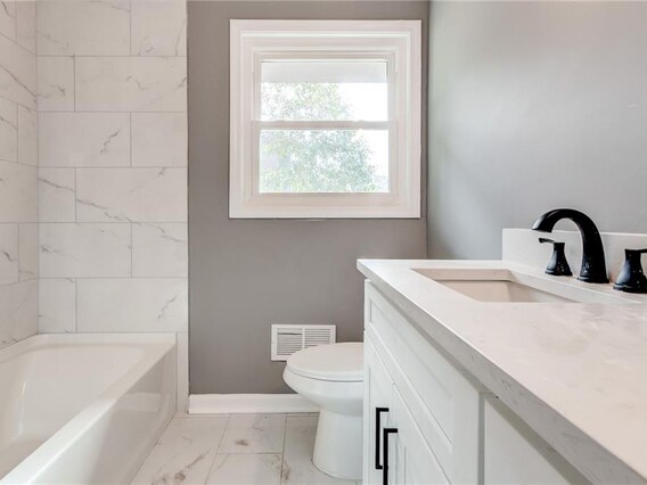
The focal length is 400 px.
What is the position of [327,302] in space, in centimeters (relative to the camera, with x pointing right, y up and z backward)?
(2, -33, -223)

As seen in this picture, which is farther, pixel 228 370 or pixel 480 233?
pixel 228 370

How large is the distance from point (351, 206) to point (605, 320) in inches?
68.5

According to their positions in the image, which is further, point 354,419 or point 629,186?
point 354,419

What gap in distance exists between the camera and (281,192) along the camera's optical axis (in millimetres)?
2290

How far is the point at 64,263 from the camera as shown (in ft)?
7.08

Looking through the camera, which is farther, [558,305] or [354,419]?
[354,419]

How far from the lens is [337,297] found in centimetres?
223

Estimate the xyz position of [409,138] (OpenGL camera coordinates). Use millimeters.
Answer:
(475, 579, -2250)

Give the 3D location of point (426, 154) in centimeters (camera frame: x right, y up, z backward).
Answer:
(57, 49, -225)

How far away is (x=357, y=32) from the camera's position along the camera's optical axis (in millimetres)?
2228

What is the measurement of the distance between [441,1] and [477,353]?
2.10m

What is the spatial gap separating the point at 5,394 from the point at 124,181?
1.14m

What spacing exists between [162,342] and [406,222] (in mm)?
1495

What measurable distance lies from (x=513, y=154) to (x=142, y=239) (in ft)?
6.03

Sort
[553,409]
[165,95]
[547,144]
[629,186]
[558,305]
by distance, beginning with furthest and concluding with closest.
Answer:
[165,95] > [547,144] > [629,186] > [558,305] > [553,409]

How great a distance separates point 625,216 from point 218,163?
1833mm

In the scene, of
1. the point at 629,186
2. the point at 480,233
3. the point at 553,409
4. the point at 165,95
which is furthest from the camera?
the point at 165,95

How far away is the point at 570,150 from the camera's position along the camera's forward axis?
109cm

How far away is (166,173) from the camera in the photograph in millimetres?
2168

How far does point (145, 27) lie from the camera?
84.7 inches

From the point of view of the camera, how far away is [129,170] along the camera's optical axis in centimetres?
216

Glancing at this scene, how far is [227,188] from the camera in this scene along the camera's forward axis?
220 cm
